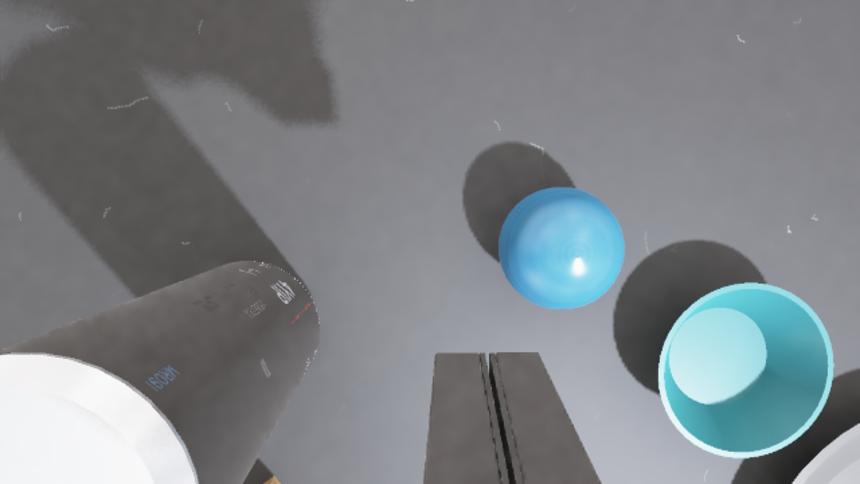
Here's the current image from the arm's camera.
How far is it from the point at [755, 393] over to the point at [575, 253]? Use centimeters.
10.9 centimeters
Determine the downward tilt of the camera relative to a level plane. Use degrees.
85 deg
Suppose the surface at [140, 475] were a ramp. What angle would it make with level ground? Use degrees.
0 deg
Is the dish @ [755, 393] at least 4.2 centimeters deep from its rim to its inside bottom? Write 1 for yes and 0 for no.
0
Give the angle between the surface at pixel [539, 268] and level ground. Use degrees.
35 deg
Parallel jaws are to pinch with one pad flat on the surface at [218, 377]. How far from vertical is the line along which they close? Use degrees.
90 deg
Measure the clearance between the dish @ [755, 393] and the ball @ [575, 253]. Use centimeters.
2.8 centimeters
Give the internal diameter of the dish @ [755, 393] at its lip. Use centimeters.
6.0 centimeters
